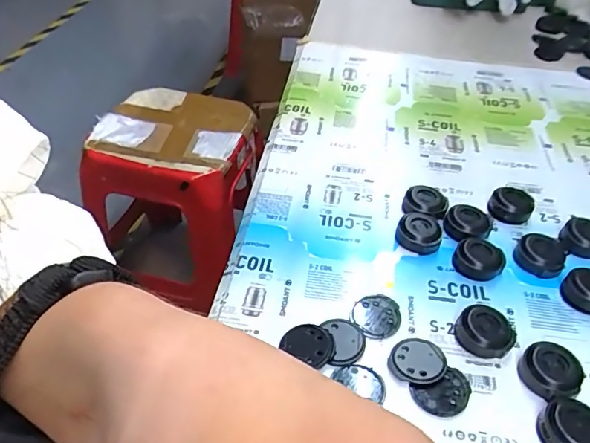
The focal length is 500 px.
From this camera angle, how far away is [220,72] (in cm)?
219.6

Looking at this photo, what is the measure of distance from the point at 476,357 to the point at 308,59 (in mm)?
368

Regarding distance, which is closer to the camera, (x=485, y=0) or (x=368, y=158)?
(x=368, y=158)

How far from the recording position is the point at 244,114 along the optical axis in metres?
1.028

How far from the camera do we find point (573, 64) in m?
0.558

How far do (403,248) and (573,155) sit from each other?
0.199 meters

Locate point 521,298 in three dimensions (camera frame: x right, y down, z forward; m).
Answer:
(0.141, 0.048, 0.310)

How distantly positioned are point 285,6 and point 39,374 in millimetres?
1770

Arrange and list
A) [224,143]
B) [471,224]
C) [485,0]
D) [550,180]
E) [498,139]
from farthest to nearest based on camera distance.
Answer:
1. [224,143]
2. [485,0]
3. [498,139]
4. [550,180]
5. [471,224]

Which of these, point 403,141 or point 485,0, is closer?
point 403,141

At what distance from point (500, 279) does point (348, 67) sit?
0.300 metres

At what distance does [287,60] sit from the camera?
5.279 feet

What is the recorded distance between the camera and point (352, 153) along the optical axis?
1.355 feet

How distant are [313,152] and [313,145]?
0.035 feet

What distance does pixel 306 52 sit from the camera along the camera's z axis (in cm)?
54.4

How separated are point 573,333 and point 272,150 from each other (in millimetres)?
255

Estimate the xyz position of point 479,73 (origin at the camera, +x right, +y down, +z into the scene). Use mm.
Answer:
(192, -153, 516)

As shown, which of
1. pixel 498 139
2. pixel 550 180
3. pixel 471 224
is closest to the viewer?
pixel 471 224

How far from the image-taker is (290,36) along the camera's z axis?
155.3cm

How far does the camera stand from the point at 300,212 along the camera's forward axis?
36.4 centimetres

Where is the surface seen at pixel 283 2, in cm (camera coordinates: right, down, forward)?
(-4.0, -75.8, 172.1)

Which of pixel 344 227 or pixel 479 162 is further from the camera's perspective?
pixel 479 162

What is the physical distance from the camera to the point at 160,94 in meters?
1.057
